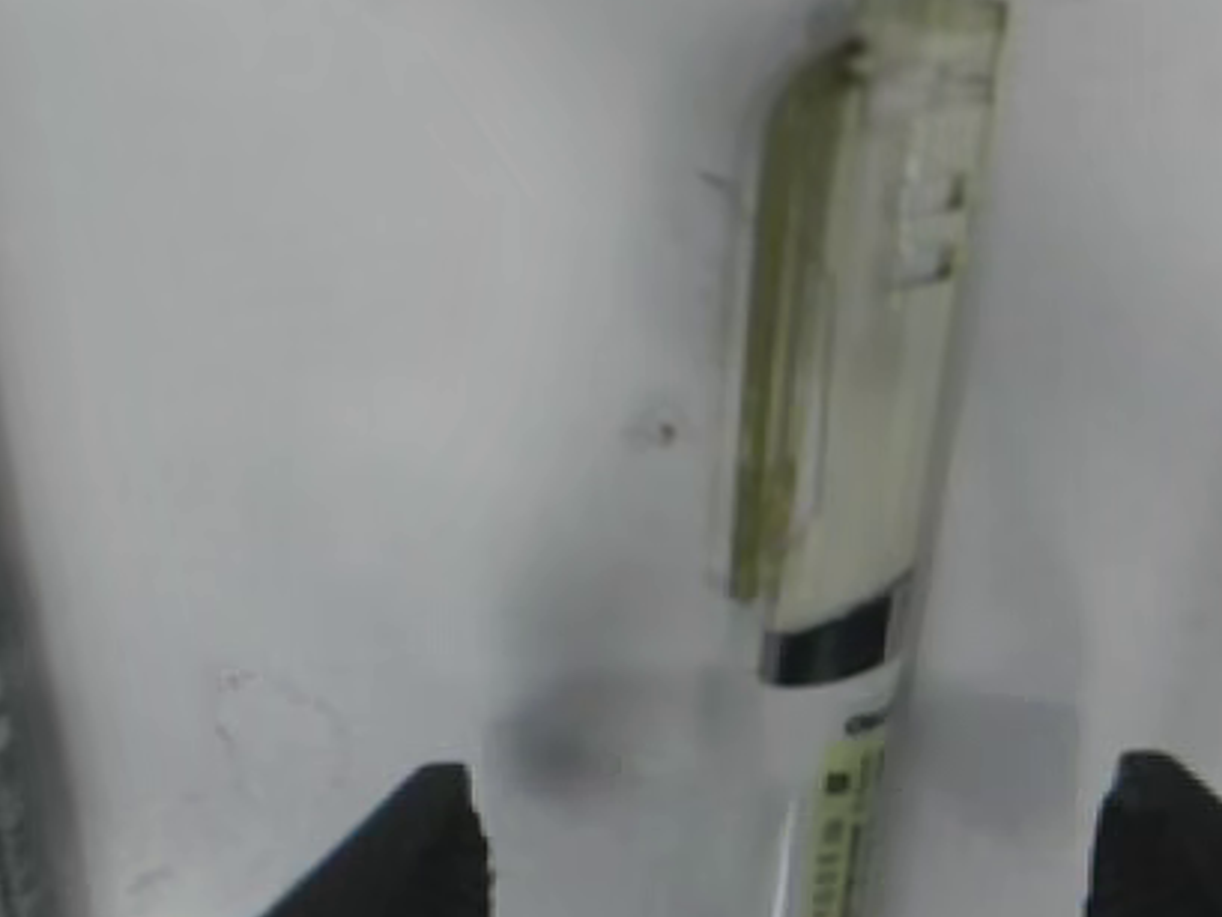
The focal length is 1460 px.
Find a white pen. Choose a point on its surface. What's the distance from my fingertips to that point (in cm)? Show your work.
Where the fingertips would meet: pixel (780, 800), depth ~ 12.1 cm
White pen: pixel (879, 129), depth ~ 10.1 cm
Forward = object depth - fingertip depth = 10.1 - 12.1 = -2.0 cm
Right of the fingertips ~ 0.7 cm
Down from the fingertips ~ -5.0 cm
Total distance = sqrt(forward**2 + right**2 + down**2) = sqrt((-2.0)**2 + 0.7**2 + (-5.0)**2) = 5.4 cm
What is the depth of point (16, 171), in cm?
11.0
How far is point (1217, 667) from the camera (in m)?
0.13
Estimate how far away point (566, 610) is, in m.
0.12
